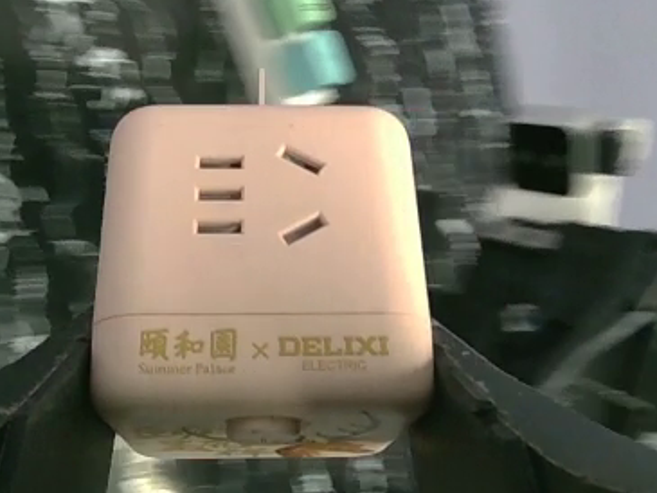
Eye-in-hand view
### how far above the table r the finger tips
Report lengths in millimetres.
318 mm.

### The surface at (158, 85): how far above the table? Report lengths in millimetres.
0 mm.

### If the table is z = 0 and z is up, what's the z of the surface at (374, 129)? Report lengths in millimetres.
354 mm.

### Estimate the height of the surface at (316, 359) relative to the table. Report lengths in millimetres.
355 mm.

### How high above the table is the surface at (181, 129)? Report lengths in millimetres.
332 mm.

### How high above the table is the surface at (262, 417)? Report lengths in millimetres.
345 mm.

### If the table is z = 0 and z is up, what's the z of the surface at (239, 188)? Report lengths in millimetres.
341 mm.

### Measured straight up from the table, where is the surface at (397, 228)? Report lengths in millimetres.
359 mm.

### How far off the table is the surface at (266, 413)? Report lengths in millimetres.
347 mm.

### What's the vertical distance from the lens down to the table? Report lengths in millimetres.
434 mm.

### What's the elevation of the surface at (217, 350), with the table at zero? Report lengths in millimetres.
345 mm.

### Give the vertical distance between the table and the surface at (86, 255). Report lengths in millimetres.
0 mm.

